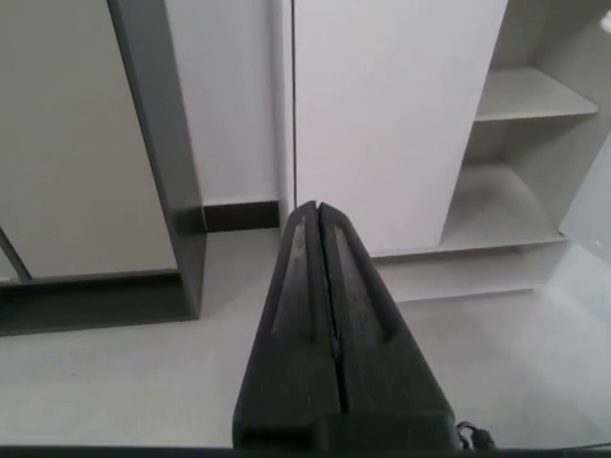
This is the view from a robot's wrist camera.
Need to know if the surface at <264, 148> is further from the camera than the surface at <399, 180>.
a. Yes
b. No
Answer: a
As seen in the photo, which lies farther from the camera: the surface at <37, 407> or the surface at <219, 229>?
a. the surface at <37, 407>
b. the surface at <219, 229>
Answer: b
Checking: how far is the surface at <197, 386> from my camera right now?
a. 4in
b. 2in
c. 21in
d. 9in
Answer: c
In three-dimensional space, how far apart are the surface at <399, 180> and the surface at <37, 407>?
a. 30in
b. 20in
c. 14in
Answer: b
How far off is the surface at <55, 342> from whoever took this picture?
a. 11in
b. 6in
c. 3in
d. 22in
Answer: d
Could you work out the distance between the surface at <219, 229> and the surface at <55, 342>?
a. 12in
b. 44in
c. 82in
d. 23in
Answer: a
